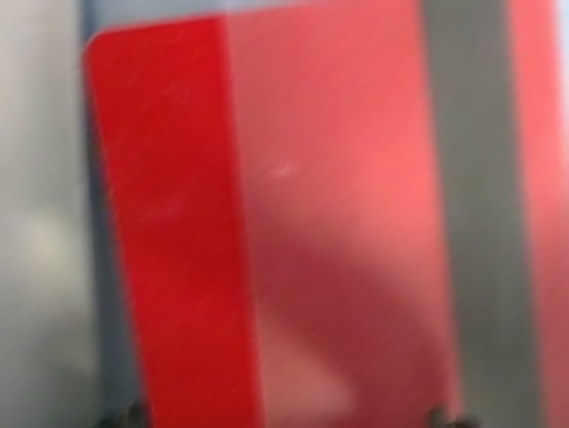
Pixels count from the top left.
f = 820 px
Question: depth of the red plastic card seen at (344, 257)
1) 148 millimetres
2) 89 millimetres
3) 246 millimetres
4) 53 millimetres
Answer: 2

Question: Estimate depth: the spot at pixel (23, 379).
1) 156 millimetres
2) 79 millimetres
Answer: 2

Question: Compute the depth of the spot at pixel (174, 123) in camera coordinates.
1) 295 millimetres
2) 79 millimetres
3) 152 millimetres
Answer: 2

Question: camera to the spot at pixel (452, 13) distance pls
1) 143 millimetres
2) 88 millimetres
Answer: 2

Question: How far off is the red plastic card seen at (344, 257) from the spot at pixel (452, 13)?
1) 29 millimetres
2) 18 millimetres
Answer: 1

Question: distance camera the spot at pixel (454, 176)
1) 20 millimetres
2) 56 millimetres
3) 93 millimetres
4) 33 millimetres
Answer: 3

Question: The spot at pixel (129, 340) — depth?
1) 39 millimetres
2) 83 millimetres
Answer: 2

